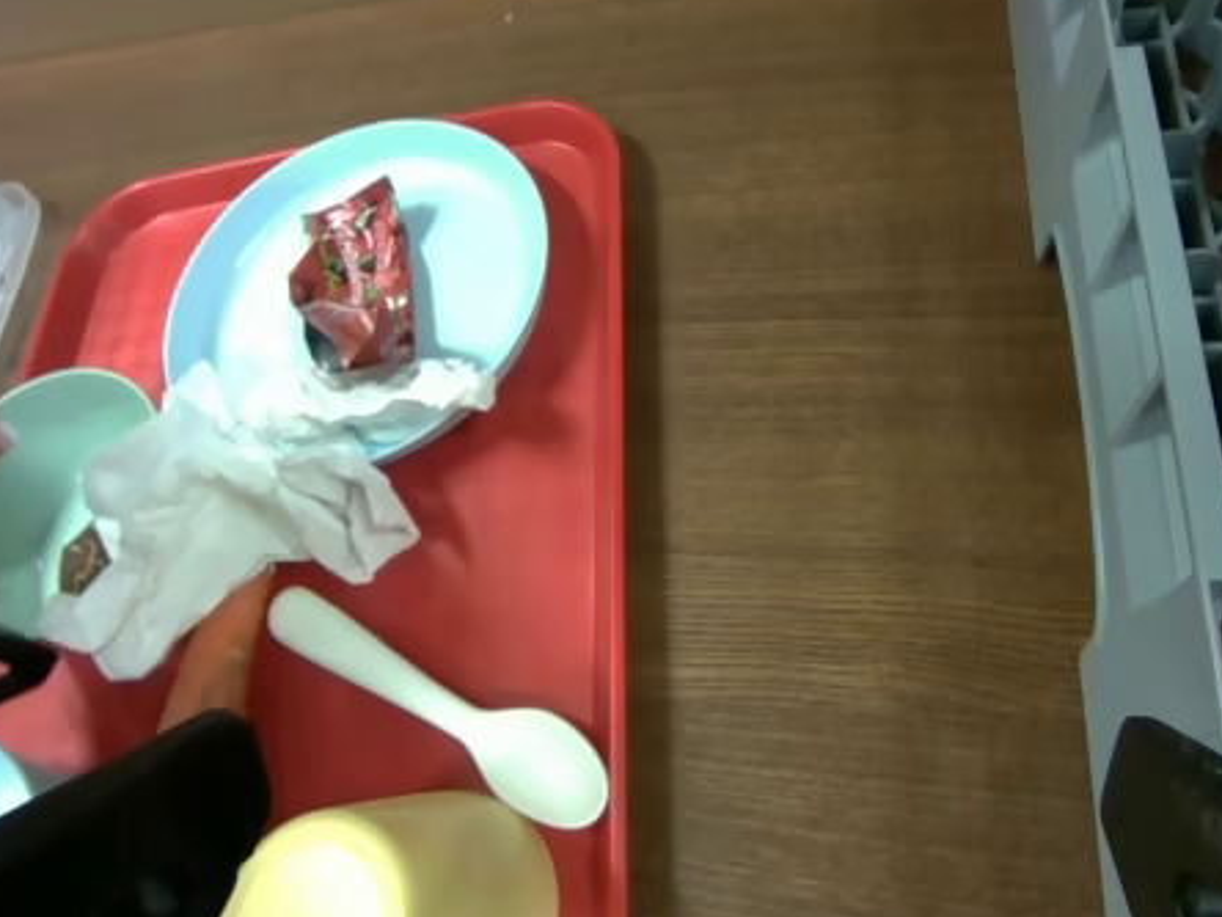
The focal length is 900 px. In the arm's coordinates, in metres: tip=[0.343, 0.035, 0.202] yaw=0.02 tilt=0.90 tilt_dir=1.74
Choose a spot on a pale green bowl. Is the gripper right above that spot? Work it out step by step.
Pale green bowl: at (15, 516)
Going straight down, the gripper lands at: (807, 829)
Offset right in the picture ≈ -0.331 m
Offset up in the picture ≈ 0.123 m
Picture right, in the arm's axes = (cos(yaw), sin(yaw)) = (cos(0.02), sin(0.02)) = (1.000, 0.020)
Picture up, in the arm's axes = (-sin(yaw), cos(yaw)) = (-0.020, 1.000)
Move = offset right · picture right + offset up · picture up = -0.331 · (1.000, 0.020) + 0.123 · (-0.020, 1.000) = (-0.333, 0.116) m
Goal = tip + move = (0.343, 0.035) + (-0.333, 0.116) = (0.010, 0.151) m
Length of the move = √((-0.333)² + 0.116²) = 0.353 m
Lined up (within 0.02 m)? 0.353 ≥ 0.02, so no
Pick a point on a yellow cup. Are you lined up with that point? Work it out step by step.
Yellow cup: at (430, 860)
Going straight down, the gripper lands at: (807, 829)
Offset right in the picture ≈ -0.094 m
Offset up in the picture ≈ -0.010 m
Picture right, in the arm's axes = (cos(yaw), sin(yaw)) = (cos(0.02), sin(0.02)) = (1.000, 0.020)
Picture up, in the arm's axes = (-sin(yaw), cos(yaw)) = (-0.020, 1.000)
Move = offset right · picture right + offset up · picture up = -0.094 · (1.000, 0.020) + (-0.010) · (-0.020, 1.000) = (-0.094, -0.012) m
Goal = tip + move = (0.343, 0.035) + (-0.094, -0.012) = (0.249, 0.023) m
Length of the move = √((-0.094)² + (-0.012)²) = 0.095 m
Lined up (within 0.02 m)? 0.095 ≥ 0.02, so no
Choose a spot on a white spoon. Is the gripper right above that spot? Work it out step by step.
White spoon: at (540, 766)
Going straight down, the gripper lands at: (807, 829)
Offset right in the picture ≈ -0.085 m
Offset up in the picture ≈ 0.019 m
Picture right, in the arm's axes = (cos(yaw), sin(yaw)) = (cos(0.02), sin(0.02)) = (1.000, 0.020)
Picture up, in the arm's axes = (-sin(yaw), cos(yaw)) = (-0.020, 1.000)
Move = offset right · picture right + offset up · picture up = -0.085 · (1.000, 0.020) + 0.019 · (-0.020, 1.000) = (-0.085, 0.017) m
Goal = tip + move = (0.343, 0.035) + (-0.085, 0.017) = (0.258, 0.052) m
Length of the move = √((-0.085)² + 0.017²) = 0.087 m
Lined up (within 0.02 m)? 0.087 ≥ 0.02, so no
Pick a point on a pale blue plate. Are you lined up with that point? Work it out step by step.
Pale blue plate: at (469, 194)
Going straight down, the gripper lands at: (807, 829)
Offset right in the picture ≈ -0.138 m
Offset up in the picture ≈ 0.269 m
Picture right, in the arm's axes = (cos(yaw), sin(yaw)) = (cos(0.02), sin(0.02)) = (1.000, 0.020)
Picture up, in the arm's axes = (-sin(yaw), cos(yaw)) = (-0.020, 1.000)
Move = offset right · picture right + offset up · picture up = -0.138 · (1.000, 0.020) + 0.269 · (-0.020, 1.000) = (-0.143, 0.266) m
Goal = tip + move = (0.343, 0.035) + (-0.143, 0.266) = (0.200, 0.301) m
Length of the move = √((-0.143)² + 0.266²) = 0.302 m
Lined up (within 0.02 m)? 0.302 ≥ 0.02, so no
